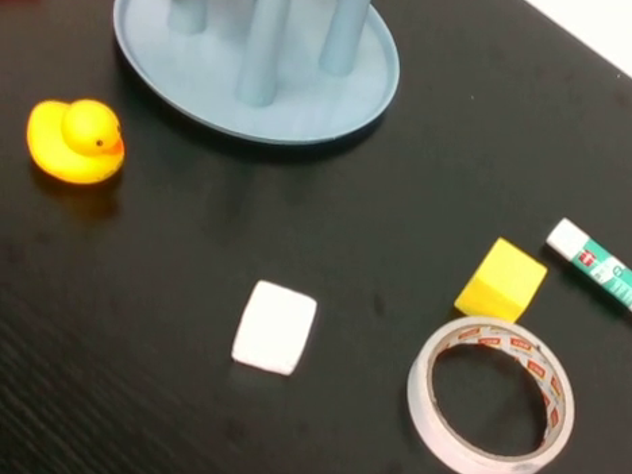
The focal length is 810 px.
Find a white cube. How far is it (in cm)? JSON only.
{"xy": [274, 328], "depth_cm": 42.3}
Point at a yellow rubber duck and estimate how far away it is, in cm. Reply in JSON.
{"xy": [76, 141], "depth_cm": 44.4}
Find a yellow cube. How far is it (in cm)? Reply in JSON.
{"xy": [500, 282], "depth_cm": 47.3}
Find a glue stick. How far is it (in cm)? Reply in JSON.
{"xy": [605, 269], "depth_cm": 53.7}
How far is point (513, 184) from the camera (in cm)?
57.8
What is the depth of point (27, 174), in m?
0.452
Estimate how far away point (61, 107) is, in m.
0.460
